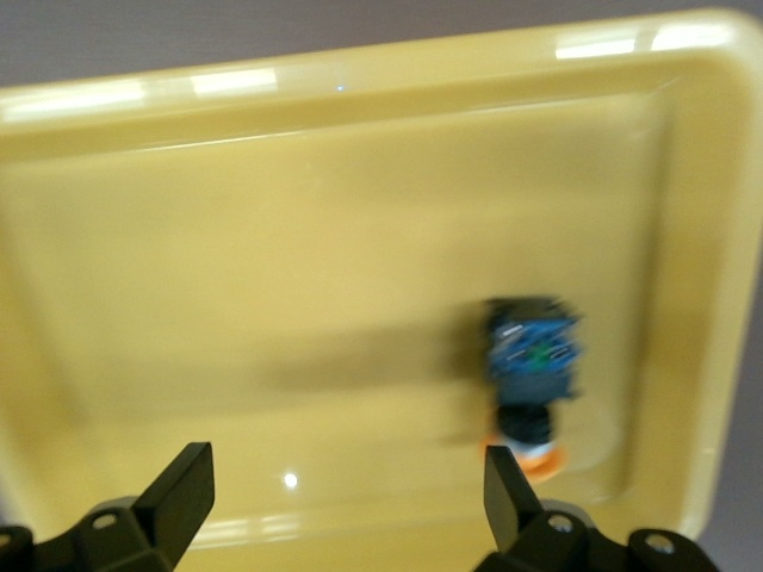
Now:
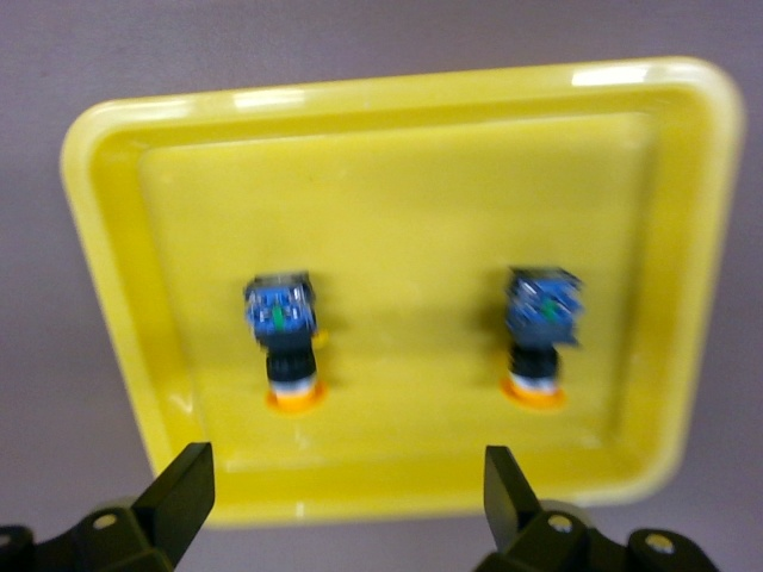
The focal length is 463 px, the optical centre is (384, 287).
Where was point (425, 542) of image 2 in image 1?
out of view
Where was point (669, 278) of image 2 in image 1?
[694, 305]
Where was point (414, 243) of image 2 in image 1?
[361, 272]
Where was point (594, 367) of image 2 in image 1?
[598, 413]
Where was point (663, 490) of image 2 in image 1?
hidden
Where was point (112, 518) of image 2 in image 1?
on the gripper
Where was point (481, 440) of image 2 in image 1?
[462, 508]
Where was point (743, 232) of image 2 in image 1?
out of view
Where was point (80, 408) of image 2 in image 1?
out of view
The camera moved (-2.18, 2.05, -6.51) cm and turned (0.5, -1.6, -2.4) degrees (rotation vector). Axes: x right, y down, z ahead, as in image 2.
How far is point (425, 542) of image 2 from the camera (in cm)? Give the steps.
Match in image 1: out of view, so can't triangulate
Estimated depth ~ 35.1 cm
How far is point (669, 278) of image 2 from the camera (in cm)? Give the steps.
Match in image 1: (694, 305)
Lens distortion: small
With the camera's turn undone = (694, 305) rotated by (-0.5, 1.6, 2.4) degrees = (712, 323)
Shift in y = 323 - 278 = 45 px
Pixels from centre = 323 - 287 = 36 px
Depth = (focal length * move down - pixels from centre * move ahead) / shift = (463 * 2.05 - 36 * (-6.51)) / 45 = (949.15 - (-234.36)) / 45 = 1183.51 / 45 = 26.3 cm
